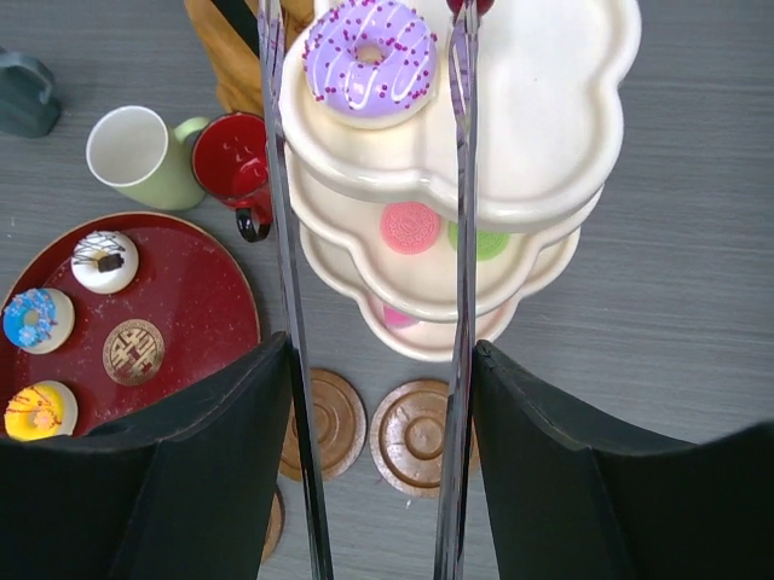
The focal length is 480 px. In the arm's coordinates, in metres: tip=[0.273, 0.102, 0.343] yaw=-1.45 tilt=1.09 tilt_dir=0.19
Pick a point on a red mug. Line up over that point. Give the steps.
Red mug: at (230, 162)
Spot straight below the gripper: (428, 376)
Error right in the picture ≈ -0.203 m
Error up in the picture ≈ 0.219 m
Picture right, in the arm's axes = (cos(yaw), sin(yaw)) = (cos(-1.45), sin(-1.45)) = (0.121, -0.993)
Picture up, in the arm's axes = (-sin(yaw), cos(yaw)) = (0.993, 0.121)
Move = error right × picture right + error up × picture up = -0.203 × (0.121, -0.993) + 0.219 × (0.993, 0.121) = (0.193, 0.228) m
Goal = tip + move = (0.273, 0.102) + (0.193, 0.228) = (0.466, 0.330) m
Length of the move = √(0.193² + 0.228²) = 0.299 m
Lined up before moving (within 0.02 m)? 0.299 ≥ 0.02, so no
